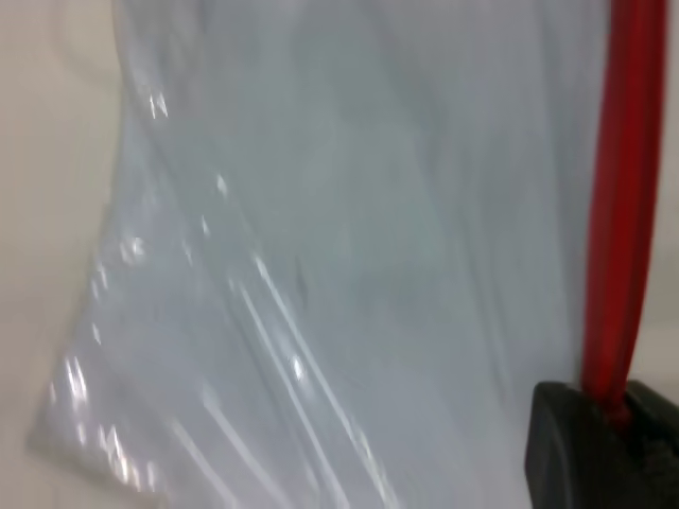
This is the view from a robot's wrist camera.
[request] Give me the range from the camera to the spot at 33,79. Measure in millimeters. No need to be exact. Reply in plain English.
[reply] The camera is 294 millimeters from the spot at 33,79.
[request] Give me the range from the camera to the spot at 589,463. Measure in millimeters. No need to be exact. Reply in plain English.
[reply] The camera is 96 millimeters from the spot at 589,463.
[request] Give me the range from the camera to the spot at 572,423. Measure in millimeters. No need to be exact. Reply in plain English.
[reply] The camera is 110 millimeters from the spot at 572,423.
[request] Give me the range from the camera to the spot at 589,458. Measure in millimeters. No need to be exact. Reply in plain English.
[reply] The camera is 98 millimeters from the spot at 589,458.
[request] Give me the range from the camera to the spot at 581,473. Measure in millimeters. No need to be exact. Reply in plain English.
[reply] The camera is 96 millimeters from the spot at 581,473.
